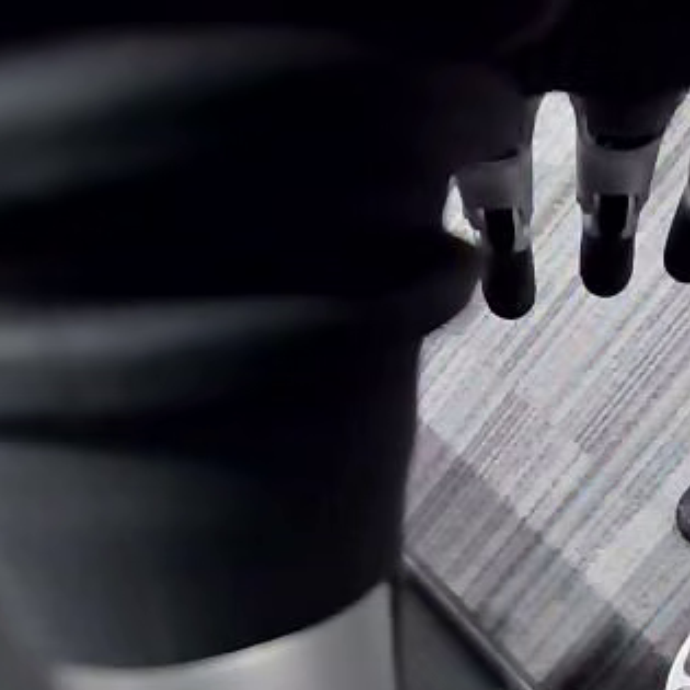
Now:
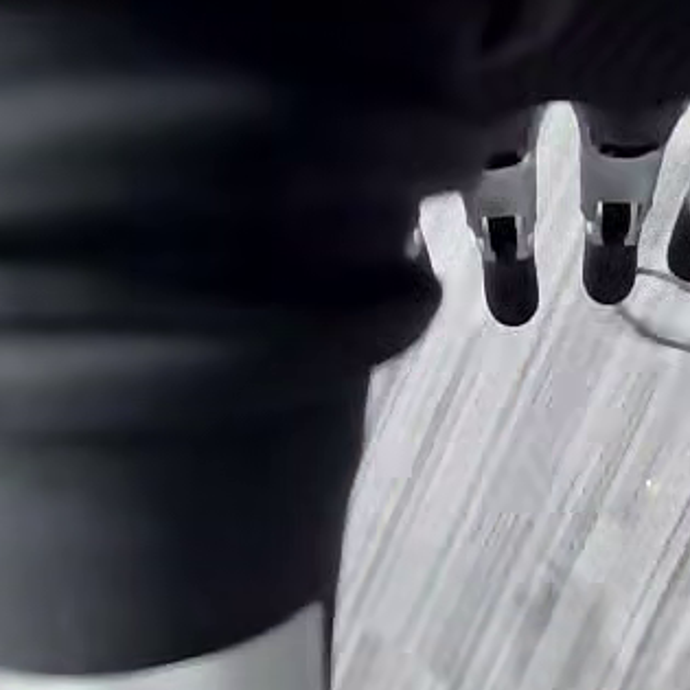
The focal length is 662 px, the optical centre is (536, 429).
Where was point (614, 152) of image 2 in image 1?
on the gripper
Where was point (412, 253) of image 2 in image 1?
on the gripper
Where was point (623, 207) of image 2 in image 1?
on the gripper
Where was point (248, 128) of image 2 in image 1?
on the gripper
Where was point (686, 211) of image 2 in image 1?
on the gripper
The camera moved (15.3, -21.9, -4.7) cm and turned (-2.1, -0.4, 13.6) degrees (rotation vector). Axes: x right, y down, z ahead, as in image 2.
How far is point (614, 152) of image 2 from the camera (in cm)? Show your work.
Same point in image 1: it moves with the camera, so can't triangulate
Depth by eye: about 13.0 cm
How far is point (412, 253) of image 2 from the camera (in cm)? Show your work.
Same point in image 1: it moves with the camera, so can't triangulate
Depth by eye: about 6.2 cm
